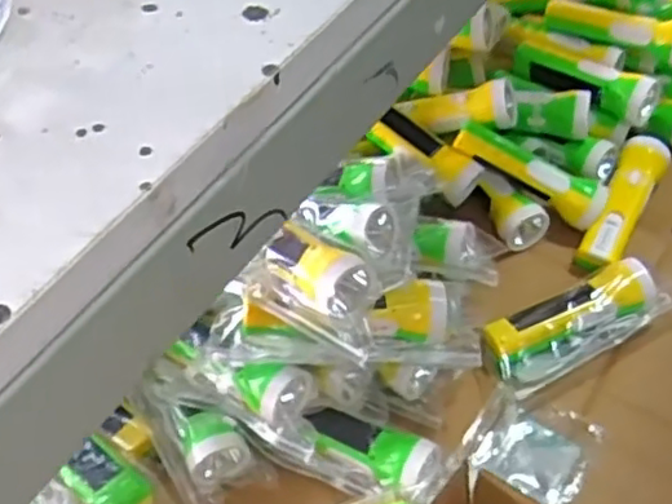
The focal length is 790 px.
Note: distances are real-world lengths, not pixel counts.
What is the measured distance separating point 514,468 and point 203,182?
1.737ft

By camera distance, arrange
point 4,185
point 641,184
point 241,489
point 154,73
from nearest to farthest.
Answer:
point 4,185 → point 154,73 → point 241,489 → point 641,184

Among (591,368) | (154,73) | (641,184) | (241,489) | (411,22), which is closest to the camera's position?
(154,73)

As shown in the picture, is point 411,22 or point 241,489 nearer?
point 411,22

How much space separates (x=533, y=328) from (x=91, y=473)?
404 mm

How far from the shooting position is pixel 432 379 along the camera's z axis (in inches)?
28.42

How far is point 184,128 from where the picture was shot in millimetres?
221

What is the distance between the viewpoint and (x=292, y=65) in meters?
0.239

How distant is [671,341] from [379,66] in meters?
0.579

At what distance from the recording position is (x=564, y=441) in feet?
2.258

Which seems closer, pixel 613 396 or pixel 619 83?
pixel 613 396

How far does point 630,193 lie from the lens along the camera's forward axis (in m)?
0.815

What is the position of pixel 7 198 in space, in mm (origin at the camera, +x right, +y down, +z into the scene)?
(-87, -14, 211)

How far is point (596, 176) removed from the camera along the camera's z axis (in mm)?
850

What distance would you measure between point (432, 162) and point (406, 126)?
0.174 feet

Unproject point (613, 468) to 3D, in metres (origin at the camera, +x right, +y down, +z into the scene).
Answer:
(0.238, 0.186, 0.670)

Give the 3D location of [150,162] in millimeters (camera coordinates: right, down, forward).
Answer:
(-50, -24, 215)

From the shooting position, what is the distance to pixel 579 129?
845 millimetres

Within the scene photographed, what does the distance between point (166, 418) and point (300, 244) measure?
20.8 cm

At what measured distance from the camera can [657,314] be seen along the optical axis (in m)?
0.755

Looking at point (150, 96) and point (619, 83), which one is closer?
point (150, 96)

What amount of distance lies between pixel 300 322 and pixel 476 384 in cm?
21.3

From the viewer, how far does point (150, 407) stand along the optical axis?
718mm
